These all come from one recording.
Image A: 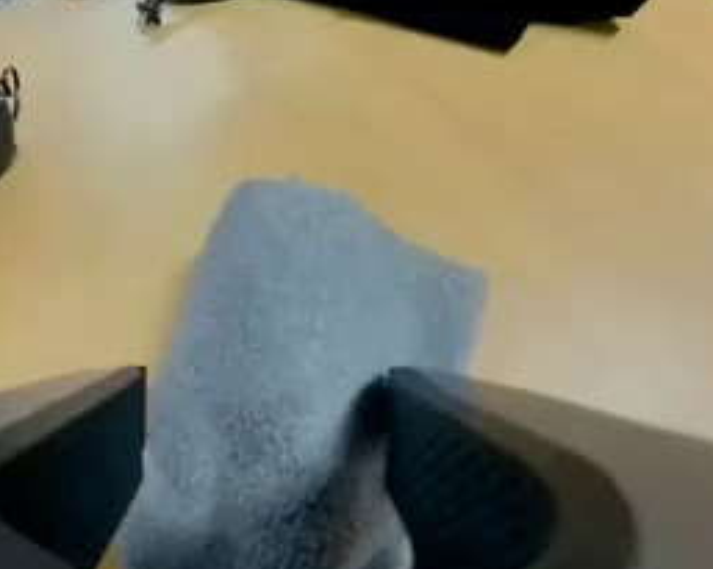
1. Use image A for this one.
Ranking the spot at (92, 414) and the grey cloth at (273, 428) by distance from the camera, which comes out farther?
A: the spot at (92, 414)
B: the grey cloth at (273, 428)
B: the grey cloth at (273, 428)
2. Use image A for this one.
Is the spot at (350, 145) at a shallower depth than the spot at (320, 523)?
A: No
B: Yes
A: No
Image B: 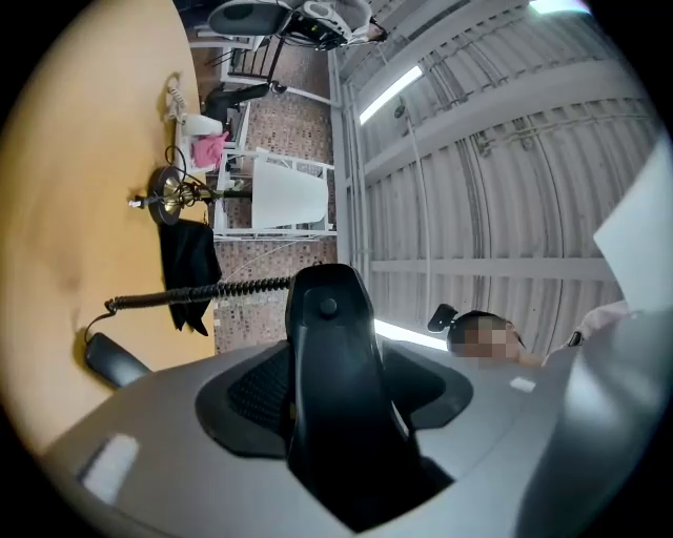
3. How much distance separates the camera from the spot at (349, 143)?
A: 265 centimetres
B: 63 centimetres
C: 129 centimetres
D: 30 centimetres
A: 265 centimetres
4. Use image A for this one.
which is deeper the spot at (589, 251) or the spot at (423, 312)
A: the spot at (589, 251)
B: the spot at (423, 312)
A: the spot at (589, 251)
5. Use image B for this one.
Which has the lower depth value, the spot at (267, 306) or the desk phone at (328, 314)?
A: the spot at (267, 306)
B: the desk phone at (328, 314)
B: the desk phone at (328, 314)
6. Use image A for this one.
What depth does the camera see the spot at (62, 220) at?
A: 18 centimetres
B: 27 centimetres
A: 18 centimetres
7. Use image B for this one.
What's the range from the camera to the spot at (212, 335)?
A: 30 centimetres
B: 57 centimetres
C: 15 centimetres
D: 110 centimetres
B: 57 centimetres
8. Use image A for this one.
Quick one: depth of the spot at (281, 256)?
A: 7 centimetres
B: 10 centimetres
B: 10 centimetres
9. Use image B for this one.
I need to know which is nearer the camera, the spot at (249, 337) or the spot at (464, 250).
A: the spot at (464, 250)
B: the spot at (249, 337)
A: the spot at (464, 250)
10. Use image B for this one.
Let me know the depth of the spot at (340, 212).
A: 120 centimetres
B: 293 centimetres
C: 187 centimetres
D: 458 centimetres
B: 293 centimetres
